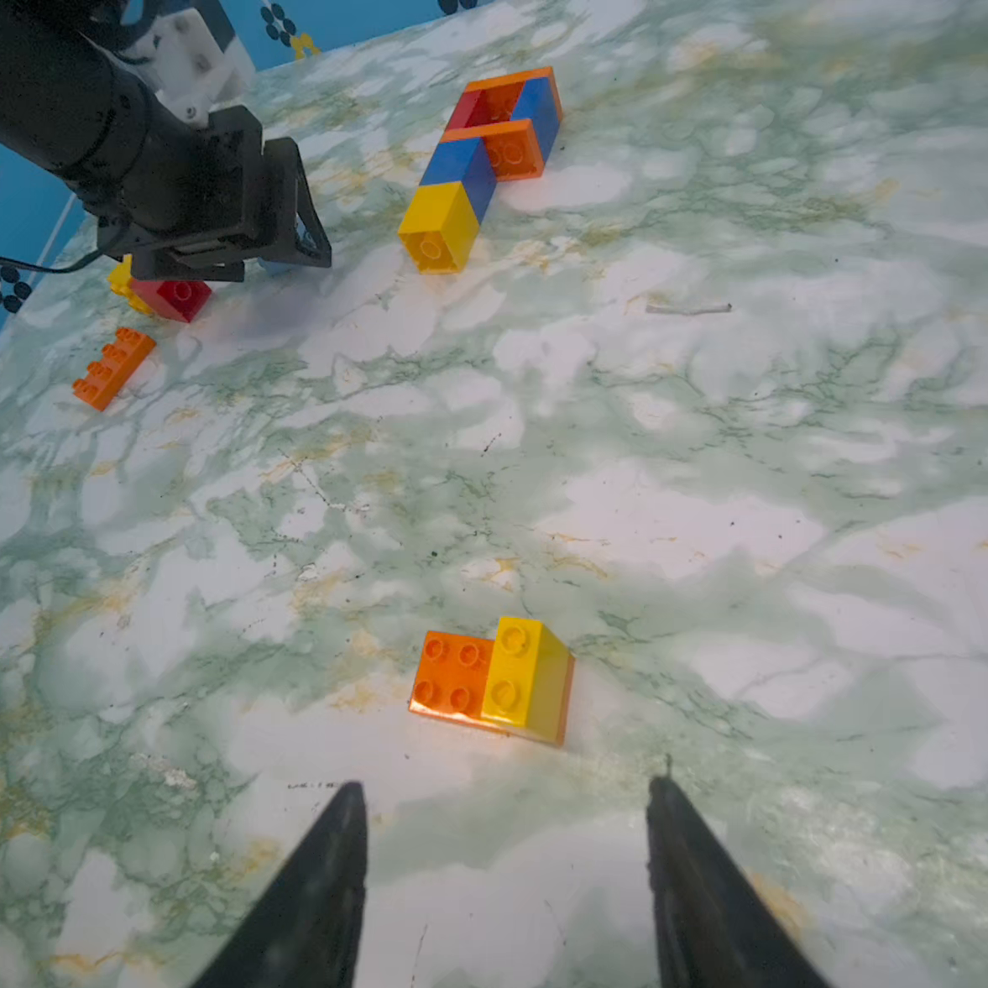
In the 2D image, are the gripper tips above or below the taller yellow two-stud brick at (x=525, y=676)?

Below.

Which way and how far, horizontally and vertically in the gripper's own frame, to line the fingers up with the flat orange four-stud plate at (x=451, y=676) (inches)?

Left: 0.8 in; down: 2.6 in.

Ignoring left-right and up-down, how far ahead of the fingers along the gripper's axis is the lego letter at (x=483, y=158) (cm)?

35.4 cm.

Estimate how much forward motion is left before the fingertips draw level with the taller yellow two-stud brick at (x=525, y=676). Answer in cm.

7.5 cm.

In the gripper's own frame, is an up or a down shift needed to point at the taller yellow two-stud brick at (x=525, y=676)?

Down.

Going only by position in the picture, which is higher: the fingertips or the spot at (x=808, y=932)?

The fingertips.

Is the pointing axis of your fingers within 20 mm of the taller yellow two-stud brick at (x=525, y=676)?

No.

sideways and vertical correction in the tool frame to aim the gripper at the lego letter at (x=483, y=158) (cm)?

Left: 1.3 cm; up: 10.7 cm.

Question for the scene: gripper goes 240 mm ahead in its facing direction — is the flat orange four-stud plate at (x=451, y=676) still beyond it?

No.

